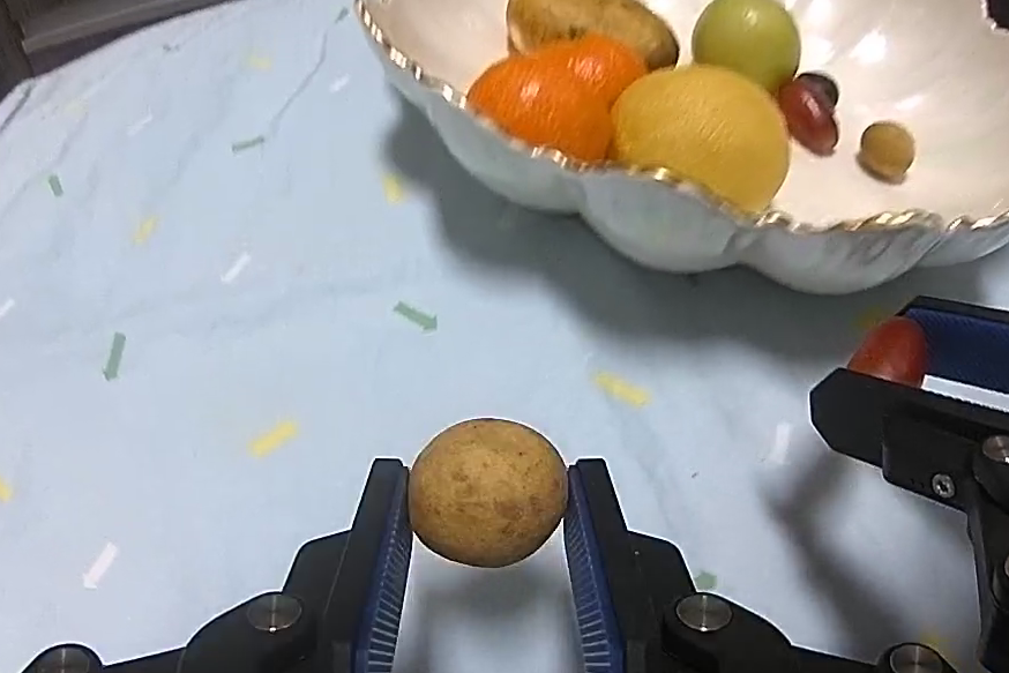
| the small round brown fruit at (485, 496) physical width | 1.0 inches |
| distance the white scalloped bowl at (909, 38) to the green round fruit at (748, 34) | 4.0 inches |
| the small round brown fruit at (485, 496) ↔ the red oval fruit at (806, 111) distance | 8.7 inches |
| farther from viewpoint the green round fruit at (748, 34) vs the small round brown fruit at (485, 496) | The green round fruit |
